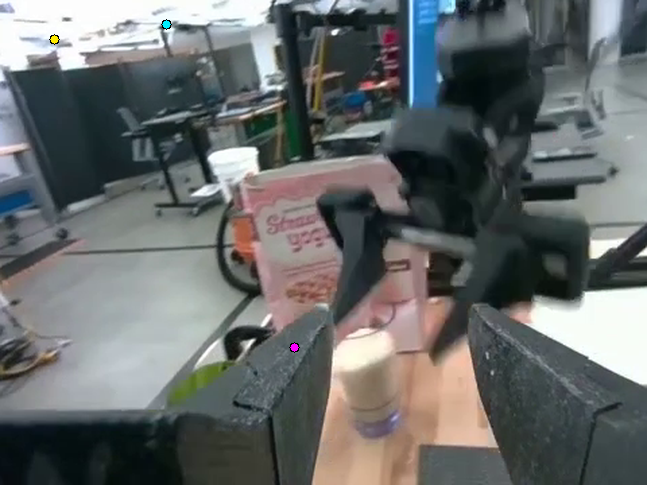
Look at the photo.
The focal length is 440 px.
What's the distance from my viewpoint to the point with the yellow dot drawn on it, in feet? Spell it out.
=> eighteen feet
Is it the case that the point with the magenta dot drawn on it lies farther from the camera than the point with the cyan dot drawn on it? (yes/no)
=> no
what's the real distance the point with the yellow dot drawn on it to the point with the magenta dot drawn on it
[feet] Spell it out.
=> twenty-two feet
